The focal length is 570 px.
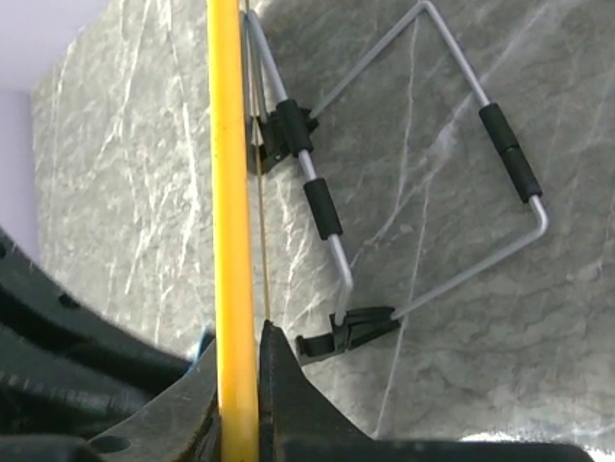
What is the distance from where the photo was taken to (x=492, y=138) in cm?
30.0

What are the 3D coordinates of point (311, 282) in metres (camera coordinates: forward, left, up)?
(0.403, -0.002, -0.037)

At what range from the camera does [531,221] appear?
28.7 cm

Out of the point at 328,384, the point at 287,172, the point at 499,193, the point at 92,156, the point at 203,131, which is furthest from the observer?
the point at 92,156

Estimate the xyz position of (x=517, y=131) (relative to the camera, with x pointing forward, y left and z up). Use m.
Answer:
(0.293, -0.104, 0.049)

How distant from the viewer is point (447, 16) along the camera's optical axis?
0.324 metres

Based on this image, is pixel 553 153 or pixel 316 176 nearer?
pixel 553 153

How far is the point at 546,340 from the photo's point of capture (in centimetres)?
27.9

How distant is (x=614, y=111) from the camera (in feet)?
0.853

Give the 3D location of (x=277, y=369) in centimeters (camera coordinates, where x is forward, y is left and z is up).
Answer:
(10.6, 0.6, -2.6)

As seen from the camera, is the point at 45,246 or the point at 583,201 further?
the point at 45,246

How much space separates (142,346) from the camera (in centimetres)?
21.1

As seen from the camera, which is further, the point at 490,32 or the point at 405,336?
the point at 405,336

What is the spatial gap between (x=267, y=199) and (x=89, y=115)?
0.377 m

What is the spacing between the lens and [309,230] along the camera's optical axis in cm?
40.5

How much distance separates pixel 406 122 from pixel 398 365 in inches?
5.70

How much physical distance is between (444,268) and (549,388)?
8.2cm

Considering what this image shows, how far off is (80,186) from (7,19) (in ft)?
0.717

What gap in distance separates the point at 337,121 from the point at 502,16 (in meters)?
0.122

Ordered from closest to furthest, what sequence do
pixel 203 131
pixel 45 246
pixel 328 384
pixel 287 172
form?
pixel 328 384, pixel 287 172, pixel 203 131, pixel 45 246

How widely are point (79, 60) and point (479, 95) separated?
23.33 inches

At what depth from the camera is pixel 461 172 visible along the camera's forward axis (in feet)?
1.036

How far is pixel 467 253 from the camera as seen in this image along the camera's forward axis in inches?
12.26
